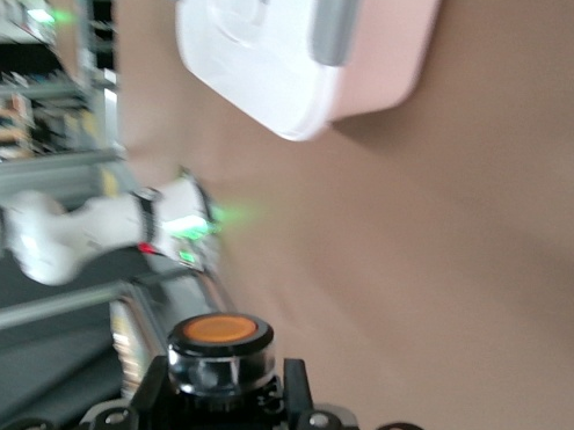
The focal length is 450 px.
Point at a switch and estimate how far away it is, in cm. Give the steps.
Location: (219, 366)
Opposite edges: (169, 361), (274, 356)
Apparent size = √((274 − 169)² + (361 − 356)²) = 105 px
Physical size ≈ 3.2 cm
Distance from the camera = focal length × physical size / apparent size = 450 × 3.2 / 105 = 13.7 cm
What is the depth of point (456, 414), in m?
0.506
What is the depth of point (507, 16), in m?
0.382
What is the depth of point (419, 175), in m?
0.494
